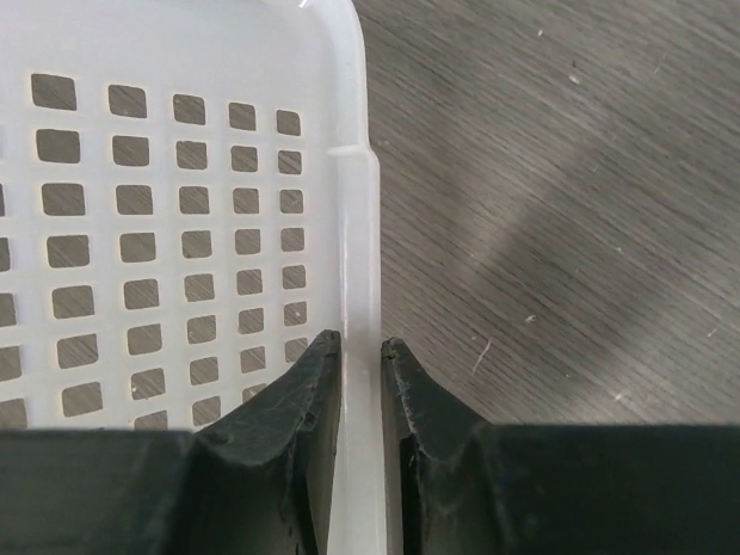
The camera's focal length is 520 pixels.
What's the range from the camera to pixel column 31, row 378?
About 13.1 cm.

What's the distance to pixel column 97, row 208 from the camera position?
About 13.7 cm.

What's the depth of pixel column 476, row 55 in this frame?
About 20.1 cm.

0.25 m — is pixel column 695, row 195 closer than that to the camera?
Yes.

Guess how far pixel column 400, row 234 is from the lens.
About 21.9 cm.

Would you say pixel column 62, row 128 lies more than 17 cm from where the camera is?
No.

